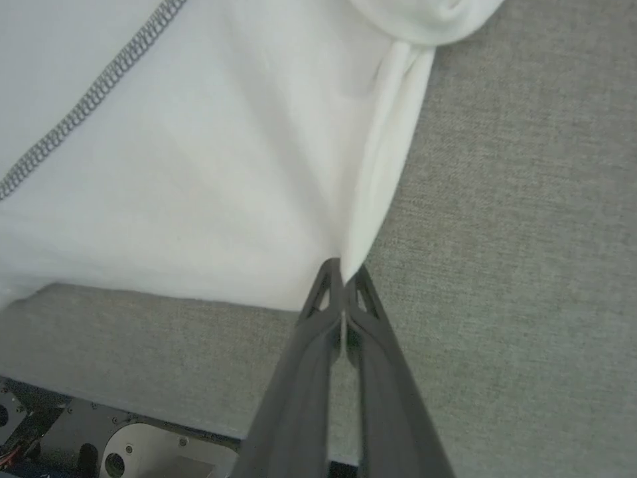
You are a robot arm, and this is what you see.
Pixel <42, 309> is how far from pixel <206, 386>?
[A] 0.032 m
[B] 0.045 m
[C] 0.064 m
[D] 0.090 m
D
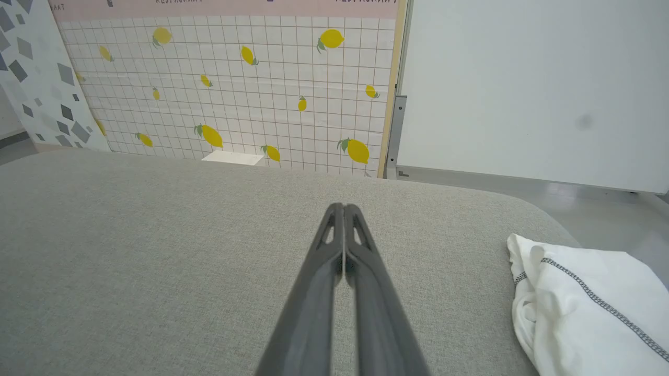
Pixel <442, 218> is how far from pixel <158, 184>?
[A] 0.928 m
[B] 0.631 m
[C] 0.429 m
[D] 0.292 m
C
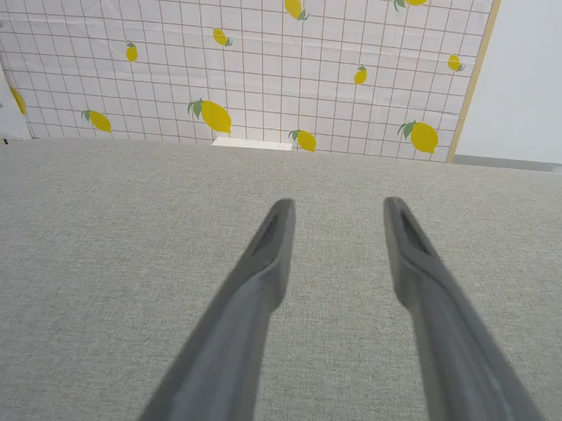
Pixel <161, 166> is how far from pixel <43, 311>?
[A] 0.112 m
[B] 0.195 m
B
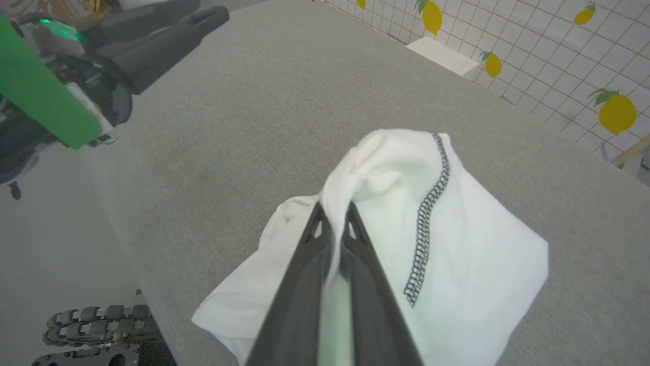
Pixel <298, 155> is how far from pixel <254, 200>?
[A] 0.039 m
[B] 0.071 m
B
